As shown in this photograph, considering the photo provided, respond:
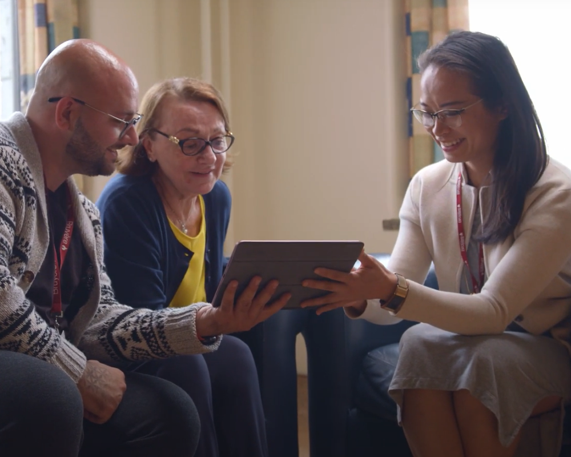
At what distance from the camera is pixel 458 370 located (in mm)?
1525

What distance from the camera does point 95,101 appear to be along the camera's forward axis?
4.87 ft

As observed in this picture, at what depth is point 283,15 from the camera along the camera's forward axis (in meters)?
3.50

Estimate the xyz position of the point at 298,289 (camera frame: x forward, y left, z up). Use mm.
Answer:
(1472, -29, -140)

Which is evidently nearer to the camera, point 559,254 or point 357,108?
point 559,254

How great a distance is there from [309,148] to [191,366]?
2103mm

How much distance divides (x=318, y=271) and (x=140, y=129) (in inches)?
31.7

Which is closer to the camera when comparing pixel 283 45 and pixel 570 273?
pixel 570 273

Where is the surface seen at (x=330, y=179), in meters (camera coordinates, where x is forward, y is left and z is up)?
(3.42, -0.24, 0.26)

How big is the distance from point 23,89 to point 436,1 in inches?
73.9

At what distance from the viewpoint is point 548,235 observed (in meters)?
1.60

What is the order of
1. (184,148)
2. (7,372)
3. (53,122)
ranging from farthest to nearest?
(184,148) → (53,122) → (7,372)

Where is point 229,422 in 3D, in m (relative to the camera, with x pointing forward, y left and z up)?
(1.62, 0.14, -0.49)

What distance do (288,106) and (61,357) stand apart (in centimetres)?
247

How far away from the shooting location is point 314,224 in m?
3.49

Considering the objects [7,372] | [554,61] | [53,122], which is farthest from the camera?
[554,61]

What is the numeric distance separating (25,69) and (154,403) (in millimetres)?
1853

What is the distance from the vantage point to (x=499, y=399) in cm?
147

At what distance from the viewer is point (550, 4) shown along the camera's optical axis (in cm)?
299

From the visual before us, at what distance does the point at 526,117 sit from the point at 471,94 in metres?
0.16

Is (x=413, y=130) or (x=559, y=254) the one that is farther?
(x=413, y=130)

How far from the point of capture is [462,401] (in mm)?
1523

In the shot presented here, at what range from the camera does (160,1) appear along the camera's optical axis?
3230 mm
